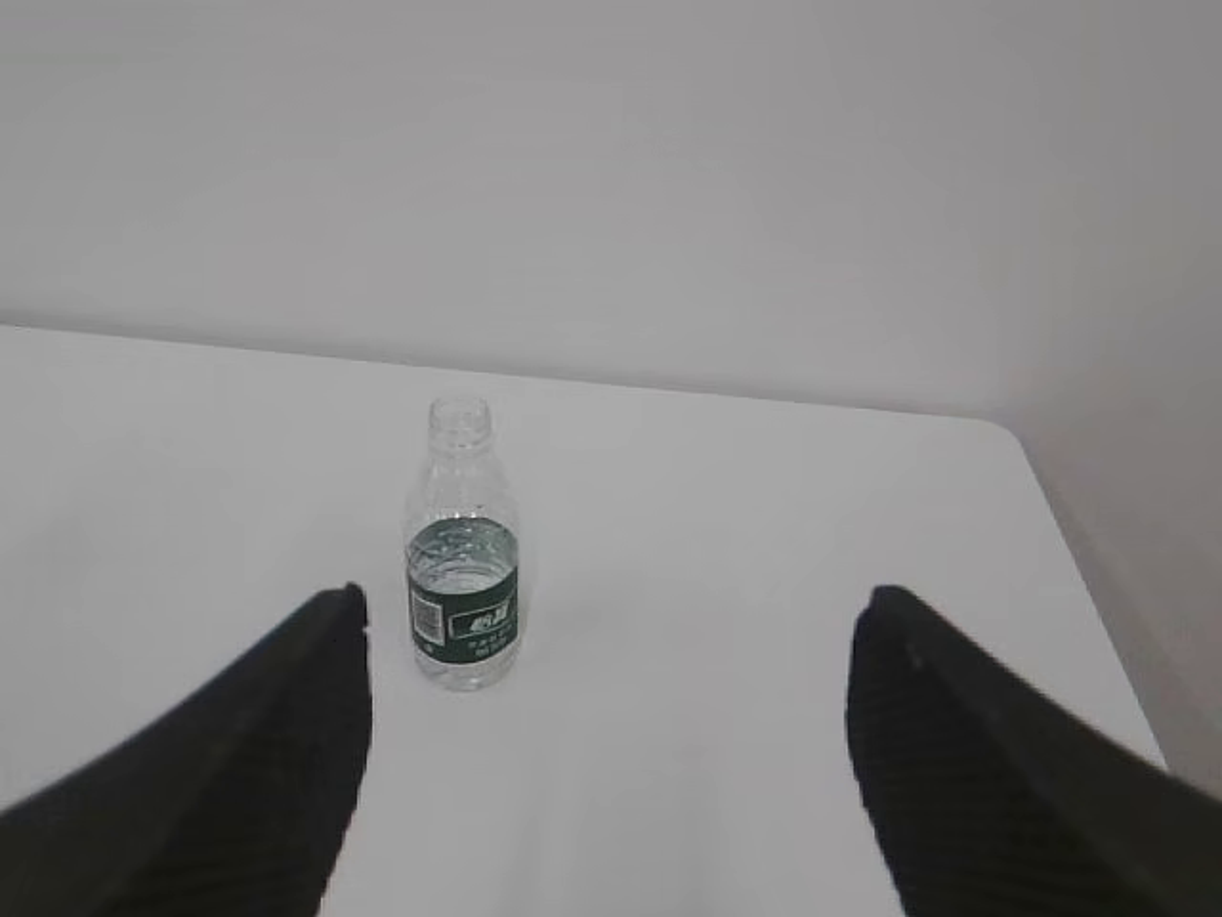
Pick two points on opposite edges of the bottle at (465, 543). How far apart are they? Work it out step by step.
Real size ≈ 5.5 cm
Edges: (404, 546), (515, 542)
Size in pixels = √((515 - 404)² + (546 - 542)²) = 111 px
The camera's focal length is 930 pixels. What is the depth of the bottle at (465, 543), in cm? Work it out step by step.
Depth = focal length × real size / size in pixels = 930 × 5.5 / 111 = 46.1 cm
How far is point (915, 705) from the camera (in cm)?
9.8
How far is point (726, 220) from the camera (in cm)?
70.3
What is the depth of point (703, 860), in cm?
45.0
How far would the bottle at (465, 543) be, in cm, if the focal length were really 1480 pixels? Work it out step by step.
Depth = focal length × real size / size in pixels = 1480 × 5.5 / 111 = 73.3 cm
